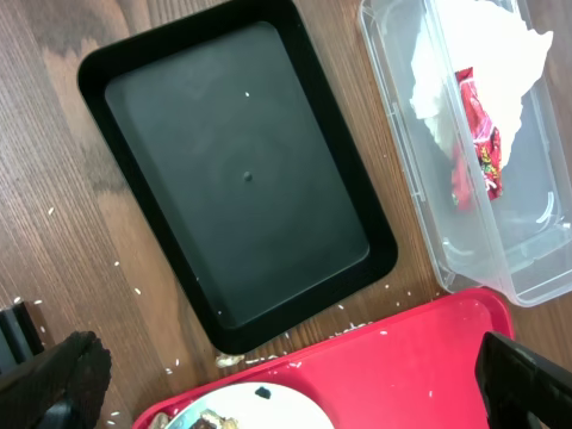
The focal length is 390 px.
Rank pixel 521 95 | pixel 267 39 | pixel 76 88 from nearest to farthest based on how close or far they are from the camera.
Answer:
pixel 76 88 → pixel 267 39 → pixel 521 95

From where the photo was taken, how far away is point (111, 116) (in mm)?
330

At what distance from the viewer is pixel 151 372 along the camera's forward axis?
0.350m

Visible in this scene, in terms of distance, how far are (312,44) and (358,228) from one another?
0.577 feet

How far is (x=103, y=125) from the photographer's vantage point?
1.043 ft

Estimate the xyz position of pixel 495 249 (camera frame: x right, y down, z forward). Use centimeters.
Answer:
(16.8, 2.8, 30.7)

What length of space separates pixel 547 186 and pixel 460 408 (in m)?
0.265

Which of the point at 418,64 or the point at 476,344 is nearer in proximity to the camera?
the point at 418,64

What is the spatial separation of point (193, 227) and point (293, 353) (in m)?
0.156

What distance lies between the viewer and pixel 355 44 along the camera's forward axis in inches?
14.78

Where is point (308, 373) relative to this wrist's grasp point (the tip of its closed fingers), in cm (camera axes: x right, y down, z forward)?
(2.1, 12.3, 28.5)

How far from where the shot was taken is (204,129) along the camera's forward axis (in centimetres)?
34.7

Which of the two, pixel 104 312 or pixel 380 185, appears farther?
pixel 380 185

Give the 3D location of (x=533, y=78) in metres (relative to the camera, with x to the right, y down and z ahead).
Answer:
(0.254, -0.140, 0.389)

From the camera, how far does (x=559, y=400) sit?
0.065 m

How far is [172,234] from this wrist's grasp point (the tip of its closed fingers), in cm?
27.0

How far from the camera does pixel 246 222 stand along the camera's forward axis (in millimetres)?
360

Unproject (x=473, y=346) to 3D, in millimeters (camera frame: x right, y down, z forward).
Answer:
(207, 145, 419)

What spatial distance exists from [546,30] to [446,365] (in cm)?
36.5

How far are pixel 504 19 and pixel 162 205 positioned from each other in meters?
0.379

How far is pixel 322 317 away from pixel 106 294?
0.200 m

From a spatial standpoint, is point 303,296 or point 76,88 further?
point 303,296

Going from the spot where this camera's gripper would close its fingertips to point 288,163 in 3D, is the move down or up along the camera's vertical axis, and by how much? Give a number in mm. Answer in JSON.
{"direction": "up", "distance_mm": 82}

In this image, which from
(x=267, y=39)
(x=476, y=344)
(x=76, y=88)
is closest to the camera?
(x=76, y=88)

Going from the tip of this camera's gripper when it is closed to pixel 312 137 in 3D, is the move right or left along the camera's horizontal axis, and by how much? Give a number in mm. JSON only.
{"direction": "right", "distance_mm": 25}

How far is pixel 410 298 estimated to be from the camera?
15.81 inches

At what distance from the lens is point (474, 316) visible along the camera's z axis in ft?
1.368
